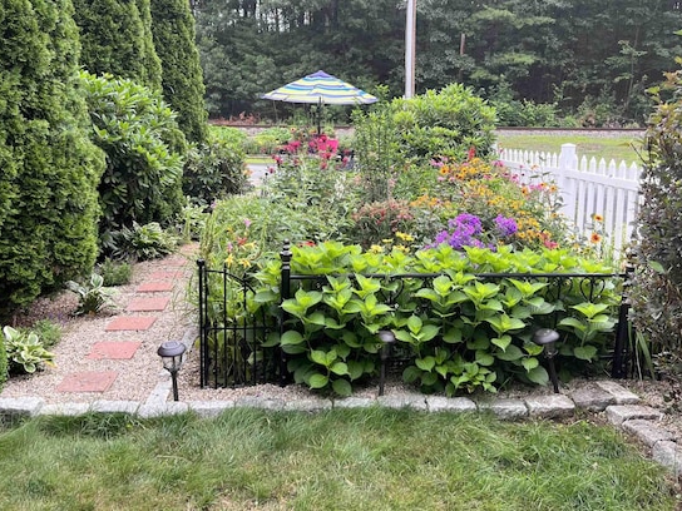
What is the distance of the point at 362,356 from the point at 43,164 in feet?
7.13

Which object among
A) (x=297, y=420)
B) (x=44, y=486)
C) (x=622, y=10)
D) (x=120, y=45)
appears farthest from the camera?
(x=622, y=10)

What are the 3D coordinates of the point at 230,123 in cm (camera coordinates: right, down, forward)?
(-466, -556, 2586)

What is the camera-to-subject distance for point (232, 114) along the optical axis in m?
29.0

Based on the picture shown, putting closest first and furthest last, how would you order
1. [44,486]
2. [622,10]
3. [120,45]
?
1. [44,486]
2. [120,45]
3. [622,10]

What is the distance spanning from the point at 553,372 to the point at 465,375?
436mm

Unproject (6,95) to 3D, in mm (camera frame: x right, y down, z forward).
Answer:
(-1831, -877, 3420)

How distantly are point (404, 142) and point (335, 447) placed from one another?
5795 mm

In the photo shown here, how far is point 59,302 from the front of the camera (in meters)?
4.45

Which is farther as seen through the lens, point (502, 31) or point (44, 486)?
point (502, 31)

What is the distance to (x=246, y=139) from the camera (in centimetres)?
1790

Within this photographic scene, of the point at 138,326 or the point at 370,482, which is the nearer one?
the point at 370,482

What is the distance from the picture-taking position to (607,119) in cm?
2637

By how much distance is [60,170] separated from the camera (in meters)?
3.70

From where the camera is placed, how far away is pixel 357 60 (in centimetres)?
2885

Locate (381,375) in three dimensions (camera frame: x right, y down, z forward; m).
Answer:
(0.19, 0.57, 2.90)

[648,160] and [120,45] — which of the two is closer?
[648,160]

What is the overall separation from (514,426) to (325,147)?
13.4ft

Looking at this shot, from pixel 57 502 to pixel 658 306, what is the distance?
2338 mm

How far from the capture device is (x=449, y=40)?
28533 mm

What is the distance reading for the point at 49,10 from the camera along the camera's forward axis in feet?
12.4

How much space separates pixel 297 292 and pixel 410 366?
68 cm

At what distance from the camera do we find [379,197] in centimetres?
555
